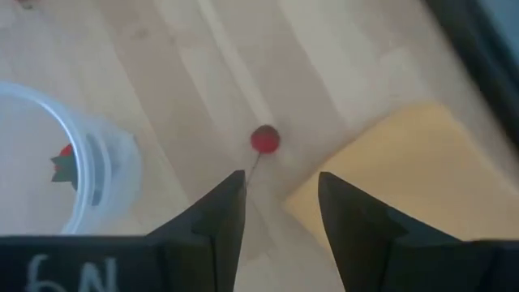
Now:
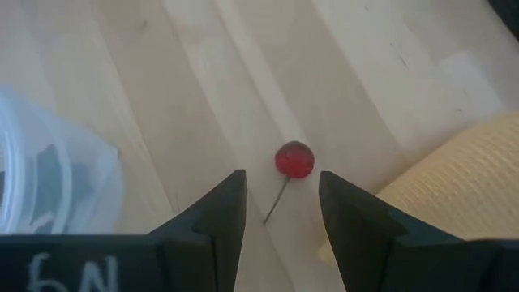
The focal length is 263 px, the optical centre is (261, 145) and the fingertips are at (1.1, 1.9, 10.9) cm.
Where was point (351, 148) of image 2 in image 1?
[309, 128]
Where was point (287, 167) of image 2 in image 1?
[260, 146]
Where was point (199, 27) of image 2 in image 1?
[189, 31]
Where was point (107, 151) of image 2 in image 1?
[125, 136]
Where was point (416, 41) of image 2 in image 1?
[363, 39]
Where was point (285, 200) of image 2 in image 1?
[259, 170]
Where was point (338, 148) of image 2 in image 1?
[299, 128]
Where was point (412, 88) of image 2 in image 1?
[358, 78]
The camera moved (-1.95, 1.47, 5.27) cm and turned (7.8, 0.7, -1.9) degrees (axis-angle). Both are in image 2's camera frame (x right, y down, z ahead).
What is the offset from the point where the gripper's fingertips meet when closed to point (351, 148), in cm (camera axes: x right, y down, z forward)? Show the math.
Match in image 1: (309, 128)
Lens distortion: small
Corrected for the turn = (309, 128) rotated by (-7.8, -0.7, 1.9) degrees = (306, 165)
Disparity in x = 306 - 351 = -45 px
Pixels from centre = 306 - 261 = 45 px
Depth = (focal length · move right - pixels from centre · move ahead) / disparity = (263 · (-1.95) - 45 · 5.27) / (-45) = (-512.85 - 237.15) / (-45) = -750 / (-45) = 16.7 cm
Right of the camera = (x - centre x) · depth / focal length = (351 - 261) · 16.7 / 263 = 5.7 cm
Down from the camera = (y - centre y) · depth / focal length = (148 - 145) · 16.7 / 263 = 0.2 cm
From the fingertips = (right, down, depth) - fingertips = (5.7, 0.2, 16.7) - (1.1, 1.9, 10.9) = (4.6, -1.7, 5.8) cm
Would the fingertips close on that exact spot? no
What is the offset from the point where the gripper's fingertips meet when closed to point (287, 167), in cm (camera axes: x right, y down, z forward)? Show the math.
Match in image 1: (260, 146)
Lens distortion: small
Corrected for the turn = (260, 146) rotated by (-7.8, -0.7, 1.9) degrees = (256, 182)
Disparity in x = 256 - 287 = -31 px
Pixels from centre = 256 - 261 = -5 px
Depth = (focal length · move right - pixels from centre · move ahead) / disparity = (263 · (-1.95) - (-5) · 5.27) / (-31) = (-512.85 - (-26.35)) / (-31) = -486.5 / (-31) = 15.7 cm
Right of the camera = (x - centre x) · depth / focal length = (287 - 261) · 15.7 / 263 = 1.6 cm
Down from the camera = (y - centre y) · depth / focal length = (167 - 145) · 15.7 / 263 = 1.3 cm
From the fingertips = (right, down, depth) - fingertips = (1.6, 1.3, 15.7) - (1.1, 1.9, 10.9) = (0.5, -0.6, 4.8) cm
Would the fingertips close on that exact spot? no
